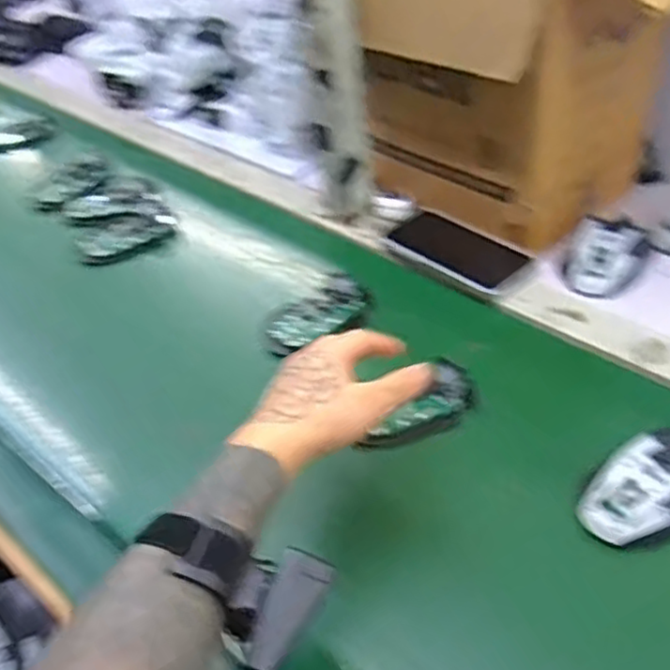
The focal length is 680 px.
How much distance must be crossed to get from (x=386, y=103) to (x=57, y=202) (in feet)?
1.429

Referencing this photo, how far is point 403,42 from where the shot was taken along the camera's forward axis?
686 millimetres

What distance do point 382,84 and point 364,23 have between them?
0.065 m

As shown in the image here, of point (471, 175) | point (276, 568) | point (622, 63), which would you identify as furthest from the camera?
point (471, 175)

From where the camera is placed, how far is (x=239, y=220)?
860 mm

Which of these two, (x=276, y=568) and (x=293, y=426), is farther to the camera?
(x=293, y=426)

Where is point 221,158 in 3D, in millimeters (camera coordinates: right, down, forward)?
(-142, -215, 966)

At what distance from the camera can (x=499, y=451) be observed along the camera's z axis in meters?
0.537

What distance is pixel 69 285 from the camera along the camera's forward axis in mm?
798

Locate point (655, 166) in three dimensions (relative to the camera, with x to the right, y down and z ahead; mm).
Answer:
(365, -183, 805)

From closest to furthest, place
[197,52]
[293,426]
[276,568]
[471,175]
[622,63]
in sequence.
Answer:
1. [276,568]
2. [293,426]
3. [622,63]
4. [471,175]
5. [197,52]

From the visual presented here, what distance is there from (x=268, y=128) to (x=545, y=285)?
1.537 feet

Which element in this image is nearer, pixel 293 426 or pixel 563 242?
pixel 293 426

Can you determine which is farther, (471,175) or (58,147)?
(58,147)

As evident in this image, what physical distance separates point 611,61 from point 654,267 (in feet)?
0.622

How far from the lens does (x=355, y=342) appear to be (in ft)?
1.537

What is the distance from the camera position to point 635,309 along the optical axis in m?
0.652

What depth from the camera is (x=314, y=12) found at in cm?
68.5

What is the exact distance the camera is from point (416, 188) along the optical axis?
31.23 inches

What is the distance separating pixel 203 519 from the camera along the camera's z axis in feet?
1.115

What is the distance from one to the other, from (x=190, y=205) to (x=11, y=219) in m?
0.230

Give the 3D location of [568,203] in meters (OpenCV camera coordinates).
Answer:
(0.237, -0.126, 0.715)

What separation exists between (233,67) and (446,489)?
744 millimetres
